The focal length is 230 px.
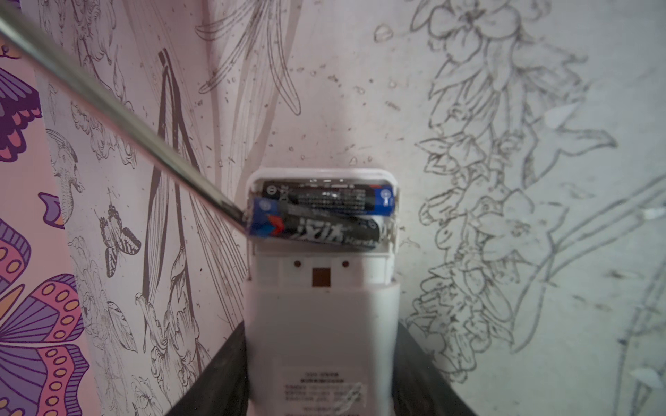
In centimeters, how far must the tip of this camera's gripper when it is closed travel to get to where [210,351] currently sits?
11.8

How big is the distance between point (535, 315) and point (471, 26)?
3.36 inches

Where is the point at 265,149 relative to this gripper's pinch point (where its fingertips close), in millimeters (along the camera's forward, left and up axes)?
(23, 27, 76)

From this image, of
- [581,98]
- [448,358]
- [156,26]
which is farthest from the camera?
[156,26]

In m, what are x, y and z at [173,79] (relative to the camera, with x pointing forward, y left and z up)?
(0.147, 0.092, 0.072)

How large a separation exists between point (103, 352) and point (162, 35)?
355 millimetres

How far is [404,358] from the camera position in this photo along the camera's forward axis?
2.94 inches

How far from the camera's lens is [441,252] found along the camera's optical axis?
83 millimetres

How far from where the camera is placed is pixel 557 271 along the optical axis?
69 mm

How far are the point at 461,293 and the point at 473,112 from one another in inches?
2.24

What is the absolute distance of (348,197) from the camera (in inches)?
2.89

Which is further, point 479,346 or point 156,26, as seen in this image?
point 156,26

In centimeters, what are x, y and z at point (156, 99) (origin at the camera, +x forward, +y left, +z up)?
(15.9, 11.1, 6.6)

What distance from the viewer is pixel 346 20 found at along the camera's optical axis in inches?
3.50

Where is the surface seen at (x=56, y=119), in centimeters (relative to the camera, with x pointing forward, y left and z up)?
(26.5, 29.9, 8.9)

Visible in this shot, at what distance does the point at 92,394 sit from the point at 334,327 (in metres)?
0.513

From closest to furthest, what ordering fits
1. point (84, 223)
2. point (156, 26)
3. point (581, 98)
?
point (581, 98) < point (156, 26) < point (84, 223)

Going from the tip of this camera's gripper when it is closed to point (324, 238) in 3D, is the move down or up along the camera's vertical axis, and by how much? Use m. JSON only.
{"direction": "up", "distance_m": 0.041}

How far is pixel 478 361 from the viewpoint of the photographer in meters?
0.082

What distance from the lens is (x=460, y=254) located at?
8.0 cm

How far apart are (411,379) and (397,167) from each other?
0.209 ft

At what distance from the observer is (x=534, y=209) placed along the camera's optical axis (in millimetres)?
69

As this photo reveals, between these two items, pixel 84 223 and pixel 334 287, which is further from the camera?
pixel 84 223

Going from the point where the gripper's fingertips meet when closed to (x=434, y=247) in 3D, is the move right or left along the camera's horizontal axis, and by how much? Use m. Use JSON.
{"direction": "right", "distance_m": 0.042}

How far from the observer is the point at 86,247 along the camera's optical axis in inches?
10.66

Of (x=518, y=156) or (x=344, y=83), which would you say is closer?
(x=518, y=156)

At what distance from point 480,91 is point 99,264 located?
35.8 cm
